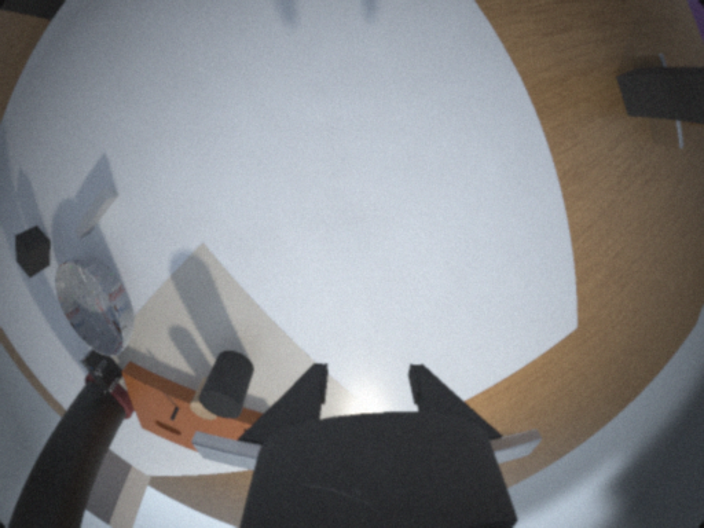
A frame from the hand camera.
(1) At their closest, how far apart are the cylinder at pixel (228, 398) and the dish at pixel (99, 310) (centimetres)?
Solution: 9
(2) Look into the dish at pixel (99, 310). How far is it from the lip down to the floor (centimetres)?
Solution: 2
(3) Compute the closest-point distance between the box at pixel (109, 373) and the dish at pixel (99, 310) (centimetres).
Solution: 2
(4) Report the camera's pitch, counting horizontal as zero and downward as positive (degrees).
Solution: 67
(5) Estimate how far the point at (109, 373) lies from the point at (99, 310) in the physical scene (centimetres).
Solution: 9
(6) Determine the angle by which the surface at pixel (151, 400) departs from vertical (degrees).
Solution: 90
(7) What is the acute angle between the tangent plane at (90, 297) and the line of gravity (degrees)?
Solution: 90
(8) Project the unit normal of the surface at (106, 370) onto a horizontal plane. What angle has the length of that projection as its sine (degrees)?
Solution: 90
